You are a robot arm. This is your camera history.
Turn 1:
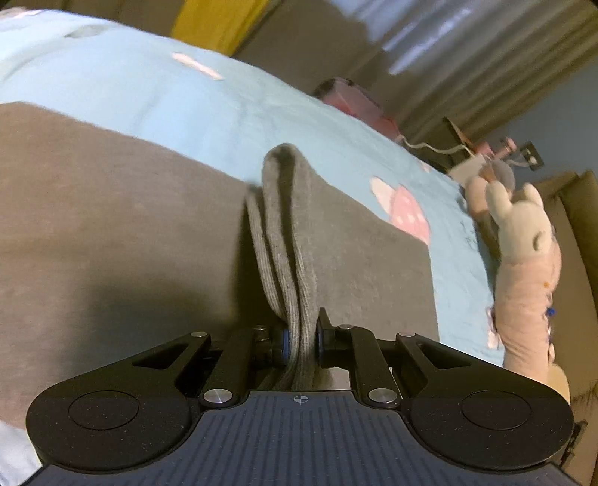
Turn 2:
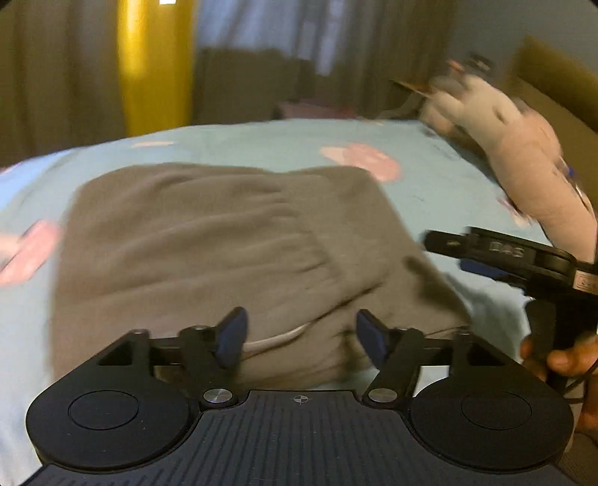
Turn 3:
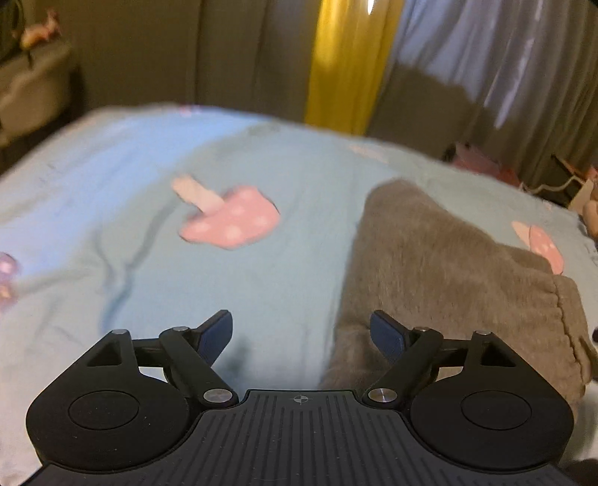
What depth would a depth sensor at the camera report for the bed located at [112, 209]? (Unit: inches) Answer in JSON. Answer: {"estimate_in": 10.9}
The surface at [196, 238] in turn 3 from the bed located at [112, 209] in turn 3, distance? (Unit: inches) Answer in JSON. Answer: {"estimate_in": 4.8}
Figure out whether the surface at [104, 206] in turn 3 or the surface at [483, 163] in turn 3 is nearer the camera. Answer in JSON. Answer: {"estimate": "surface at [104, 206] in turn 3"}
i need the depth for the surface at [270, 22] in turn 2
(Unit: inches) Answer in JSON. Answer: {"estimate_in": 34.8}
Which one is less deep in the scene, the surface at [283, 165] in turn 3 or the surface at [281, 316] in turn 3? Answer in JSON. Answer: {"estimate": "surface at [281, 316] in turn 3"}
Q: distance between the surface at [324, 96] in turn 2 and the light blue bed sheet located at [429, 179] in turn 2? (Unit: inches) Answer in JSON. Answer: {"estimate_in": 39.2}
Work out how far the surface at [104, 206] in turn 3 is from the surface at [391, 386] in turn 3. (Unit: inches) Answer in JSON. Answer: {"estimate_in": 13.8}
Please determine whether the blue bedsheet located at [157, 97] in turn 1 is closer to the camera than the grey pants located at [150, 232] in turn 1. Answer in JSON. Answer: {"estimate": false}
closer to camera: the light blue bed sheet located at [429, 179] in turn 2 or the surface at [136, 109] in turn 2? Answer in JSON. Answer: {"estimate": "light blue bed sheet located at [429, 179] in turn 2"}
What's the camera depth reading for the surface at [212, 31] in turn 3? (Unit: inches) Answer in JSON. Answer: {"estimate_in": 31.0}
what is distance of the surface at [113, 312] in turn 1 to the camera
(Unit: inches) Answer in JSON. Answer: {"estimate_in": 5.3}
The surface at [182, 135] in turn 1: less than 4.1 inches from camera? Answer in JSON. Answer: {"estimate": false}
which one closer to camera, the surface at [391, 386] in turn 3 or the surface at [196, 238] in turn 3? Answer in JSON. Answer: {"estimate": "surface at [391, 386] in turn 3"}
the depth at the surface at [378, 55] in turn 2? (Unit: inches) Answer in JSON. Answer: {"estimate_in": 45.5}
